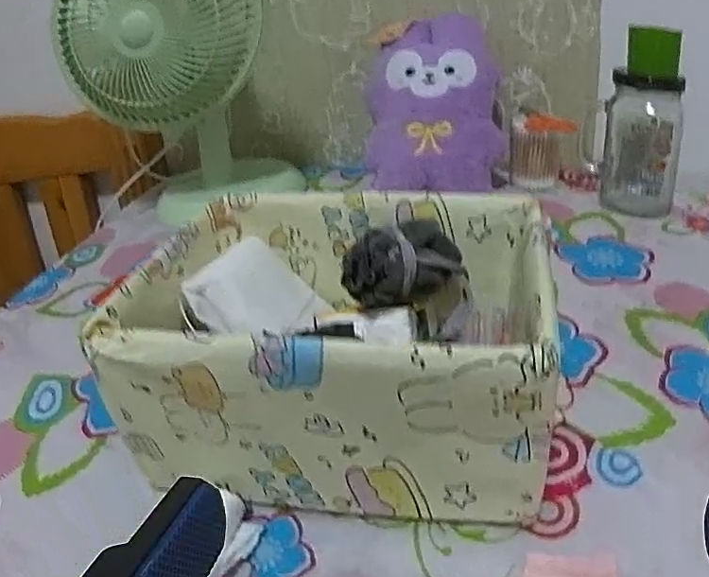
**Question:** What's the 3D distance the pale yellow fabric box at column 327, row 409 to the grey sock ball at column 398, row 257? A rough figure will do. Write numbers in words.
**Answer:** ten centimetres

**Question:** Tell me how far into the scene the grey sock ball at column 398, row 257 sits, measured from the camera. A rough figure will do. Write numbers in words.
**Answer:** twenty-nine centimetres

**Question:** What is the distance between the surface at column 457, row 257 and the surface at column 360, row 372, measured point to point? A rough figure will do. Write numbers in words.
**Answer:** twelve centimetres

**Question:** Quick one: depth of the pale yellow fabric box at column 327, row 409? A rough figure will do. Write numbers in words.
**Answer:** twenty-two centimetres

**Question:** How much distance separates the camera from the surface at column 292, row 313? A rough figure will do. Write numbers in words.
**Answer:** thirty-three centimetres

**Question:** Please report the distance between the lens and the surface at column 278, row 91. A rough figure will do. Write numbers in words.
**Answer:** sixty-nine centimetres

